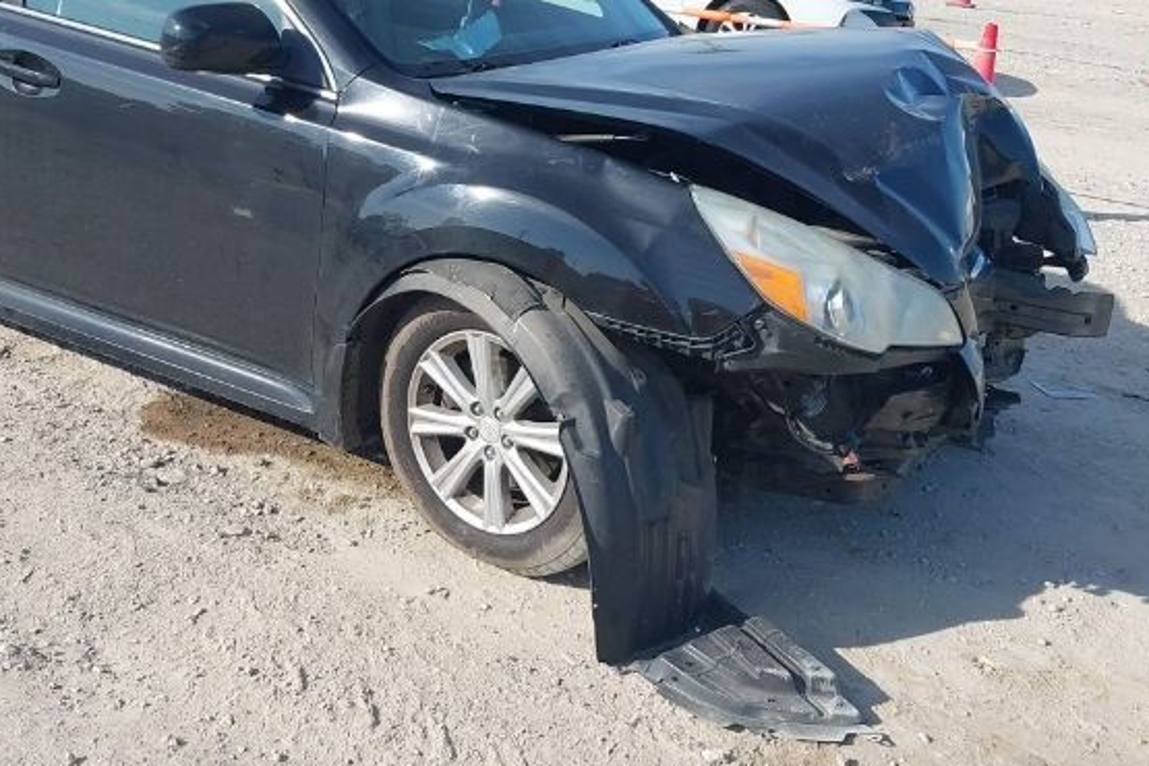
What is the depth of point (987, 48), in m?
8.578
